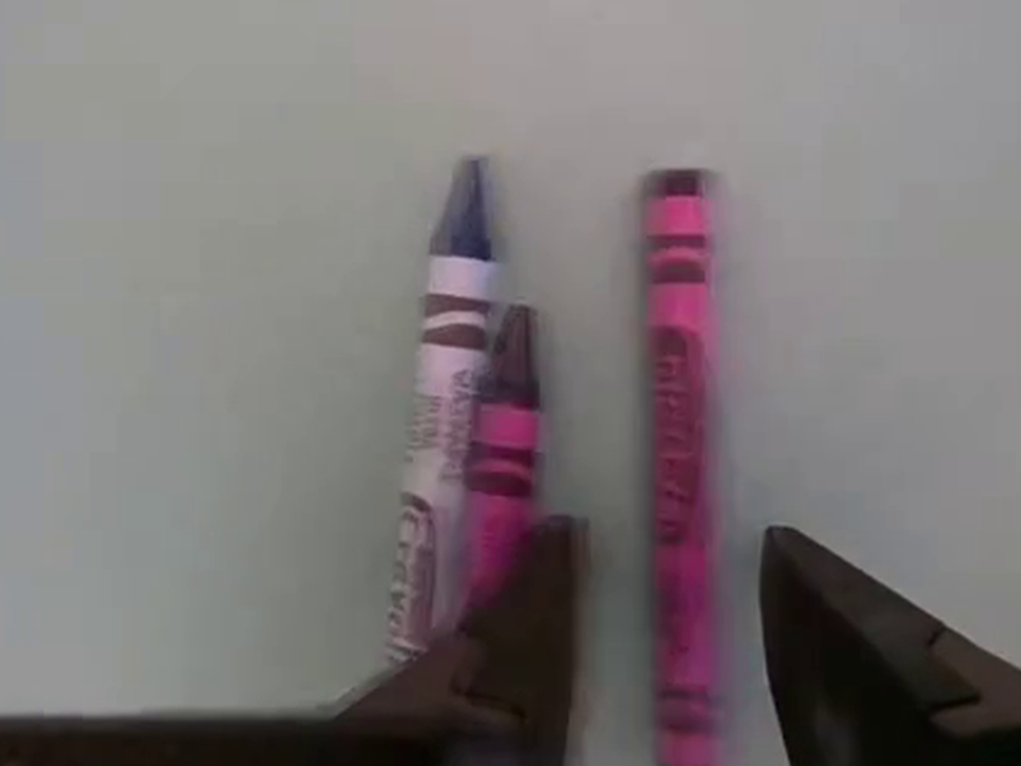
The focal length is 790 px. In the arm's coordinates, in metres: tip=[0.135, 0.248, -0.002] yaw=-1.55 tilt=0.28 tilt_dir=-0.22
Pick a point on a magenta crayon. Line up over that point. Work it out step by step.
Magenta crayon: pixel (504, 451)
Where the gripper would land: (676, 559)
Offset right in the image ≈ -0.024 m
Offset up in the image ≈ 0.014 m
Image right, in the arm's axes = (cos(yaw), sin(yaw)) = (cos(-1.55), sin(-1.55)) = (0.021, -1.000)
Image up, in the arm's axes = (-sin(yaw), cos(yaw)) = (1.000, 0.021)
Move = offset right · image right + offset up · image up = -0.024 · (0.021, -1.000) + 0.014 · (1.000, 0.021) = (0.013, 0.024) m
Goal = tip + move = (0.135, 0.248) + (0.013, 0.024) = (0.148, 0.272) m
Distance to move = √(0.013² + 0.024²) = 0.027 m
Lined up to begin with (within 0.02 m)? 0.027 ≥ 0.02, so no
